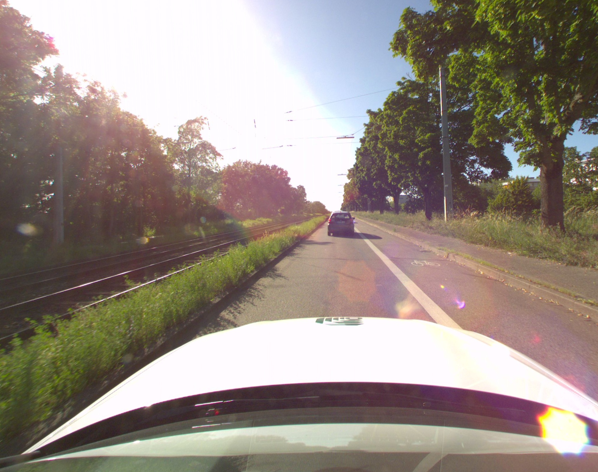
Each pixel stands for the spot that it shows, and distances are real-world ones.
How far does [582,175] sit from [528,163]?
159 ft

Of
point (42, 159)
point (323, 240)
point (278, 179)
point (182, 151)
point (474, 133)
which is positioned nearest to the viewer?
point (474, 133)

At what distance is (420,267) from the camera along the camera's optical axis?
23.9 ft

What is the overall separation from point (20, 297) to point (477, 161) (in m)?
27.0

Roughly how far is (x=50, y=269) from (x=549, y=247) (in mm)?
14480

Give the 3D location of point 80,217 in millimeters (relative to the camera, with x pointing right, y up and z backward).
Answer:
(-20493, 1917, -30234)

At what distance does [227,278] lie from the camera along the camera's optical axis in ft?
18.9

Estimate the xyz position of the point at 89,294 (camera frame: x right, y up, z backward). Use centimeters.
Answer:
(-452, -122, -709)

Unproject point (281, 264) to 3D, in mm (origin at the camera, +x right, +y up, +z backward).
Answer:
(-441, -775, -8342)

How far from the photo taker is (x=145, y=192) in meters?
28.2

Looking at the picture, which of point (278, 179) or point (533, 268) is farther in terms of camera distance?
point (278, 179)

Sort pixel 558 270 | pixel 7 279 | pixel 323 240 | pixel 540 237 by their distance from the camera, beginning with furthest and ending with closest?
pixel 323 240 → pixel 7 279 → pixel 540 237 → pixel 558 270

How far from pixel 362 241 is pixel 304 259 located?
213 inches

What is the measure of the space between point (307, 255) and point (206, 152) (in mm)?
29298

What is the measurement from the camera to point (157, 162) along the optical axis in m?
26.9

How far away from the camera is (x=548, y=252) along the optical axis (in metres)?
6.65

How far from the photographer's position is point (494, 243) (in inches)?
353

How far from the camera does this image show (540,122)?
713cm

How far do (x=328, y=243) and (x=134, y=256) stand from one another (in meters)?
8.24

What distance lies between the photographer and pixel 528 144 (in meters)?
8.78

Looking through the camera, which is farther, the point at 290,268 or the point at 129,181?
the point at 129,181

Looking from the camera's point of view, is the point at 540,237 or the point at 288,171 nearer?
the point at 540,237

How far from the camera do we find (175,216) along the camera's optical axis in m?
45.4
